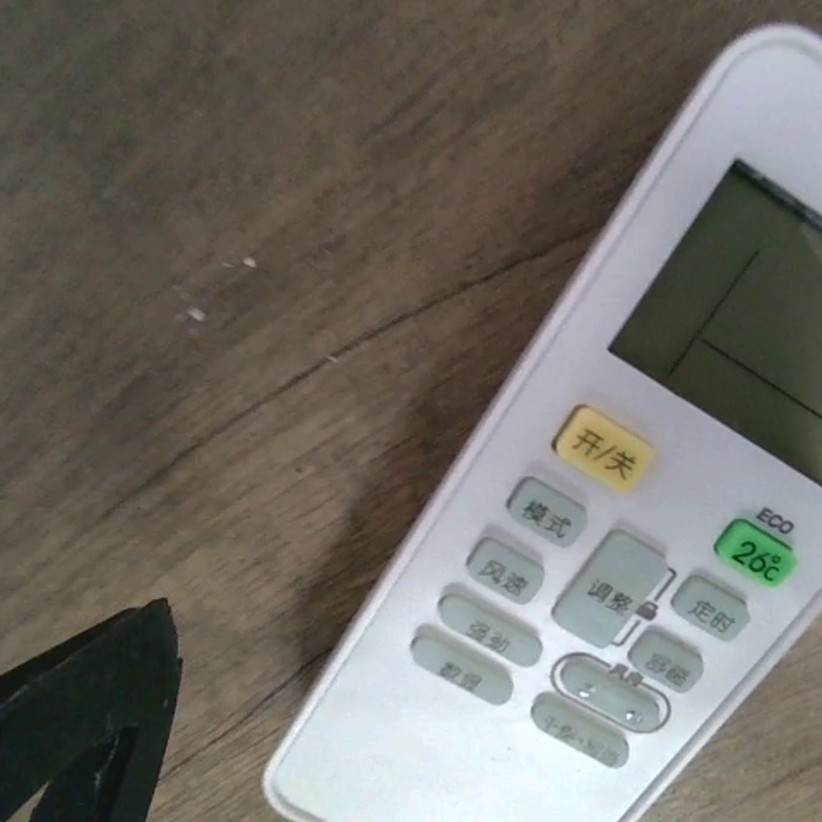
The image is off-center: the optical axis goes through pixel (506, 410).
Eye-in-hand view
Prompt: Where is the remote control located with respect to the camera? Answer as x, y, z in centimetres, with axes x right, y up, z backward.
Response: (3.8, 1.4, -8.2)

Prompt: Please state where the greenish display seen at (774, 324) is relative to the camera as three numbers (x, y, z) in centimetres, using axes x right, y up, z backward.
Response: (3.3, 1.1, -8.3)

